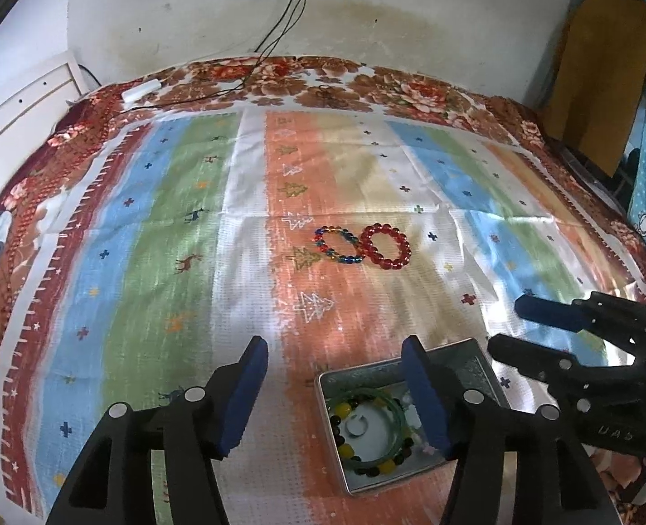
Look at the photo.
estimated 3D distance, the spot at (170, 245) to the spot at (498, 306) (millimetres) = 431
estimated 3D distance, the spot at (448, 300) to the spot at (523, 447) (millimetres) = 283
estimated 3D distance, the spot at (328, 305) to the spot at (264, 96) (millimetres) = 681
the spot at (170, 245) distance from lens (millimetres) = 316
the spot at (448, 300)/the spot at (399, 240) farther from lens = spot at (399, 240)
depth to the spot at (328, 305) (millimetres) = 294
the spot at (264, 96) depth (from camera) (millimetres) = 691
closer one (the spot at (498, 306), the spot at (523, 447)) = spot at (523, 447)
